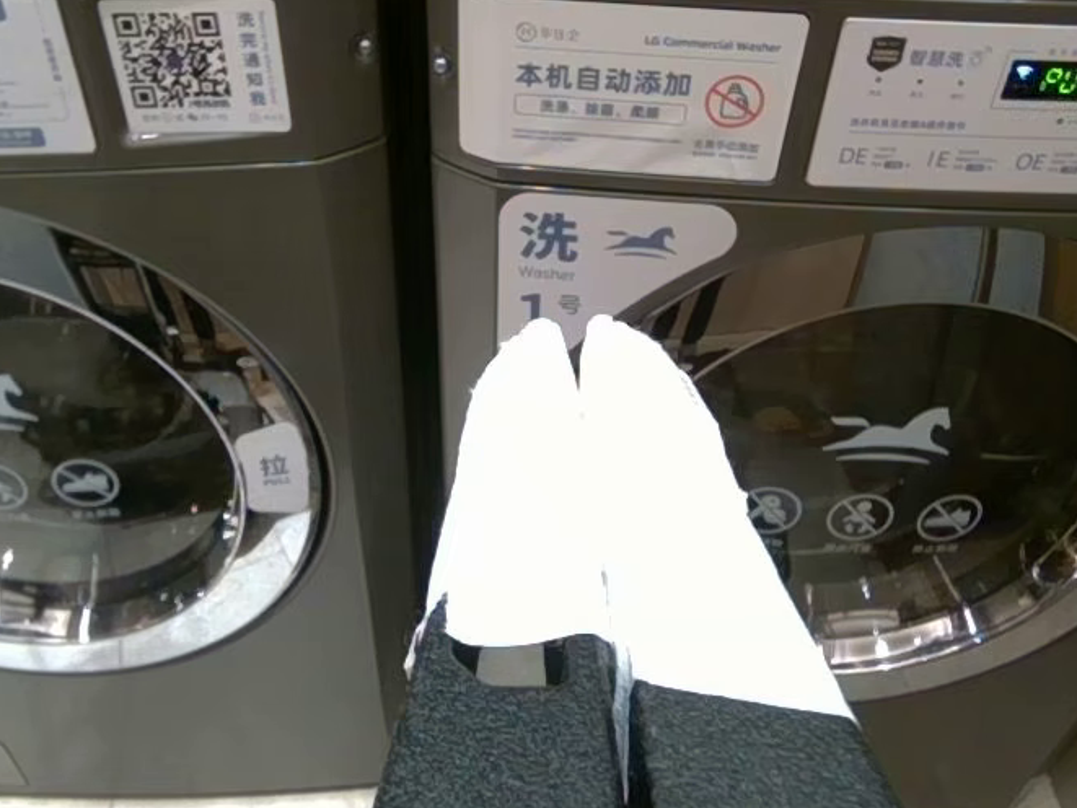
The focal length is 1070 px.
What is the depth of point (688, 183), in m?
0.657
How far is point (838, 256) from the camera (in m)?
0.693
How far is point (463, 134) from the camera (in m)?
0.661
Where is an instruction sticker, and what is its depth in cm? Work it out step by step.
Position in the image: (610, 87)
Edges: (461, 74), (790, 99)
Size in pixels = sqrt((790 - 461)**2 + (99 - 74)**2) = 330 px
Physical size ~ 19.2 cm
Distance = focal length * physical size / size in pixels = 1070 * 19.2 / 330 = 62.3 cm
